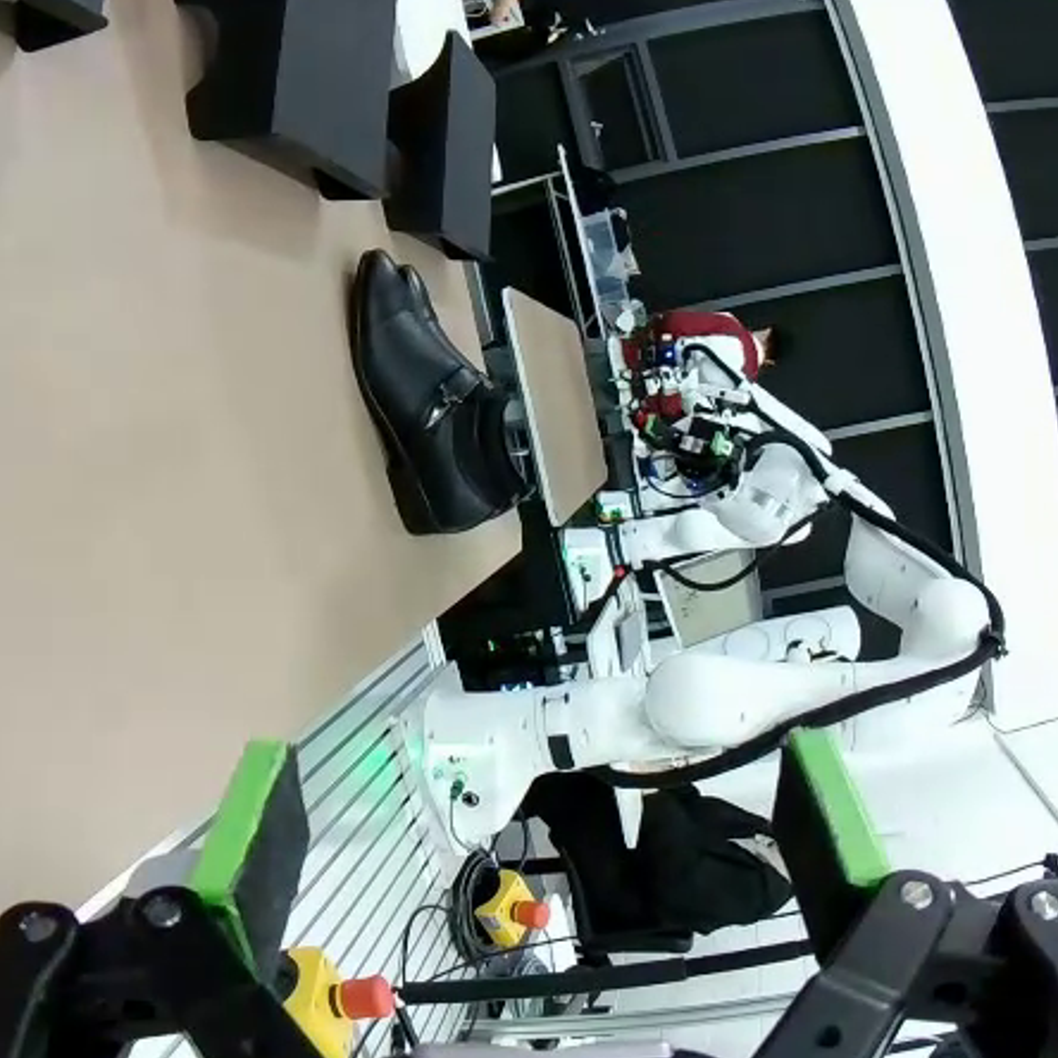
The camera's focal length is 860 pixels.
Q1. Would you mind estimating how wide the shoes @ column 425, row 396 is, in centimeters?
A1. about 10.8 cm

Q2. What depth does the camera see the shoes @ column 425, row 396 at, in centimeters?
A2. about 75.4 cm

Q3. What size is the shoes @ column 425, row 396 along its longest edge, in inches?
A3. about 10.4 in

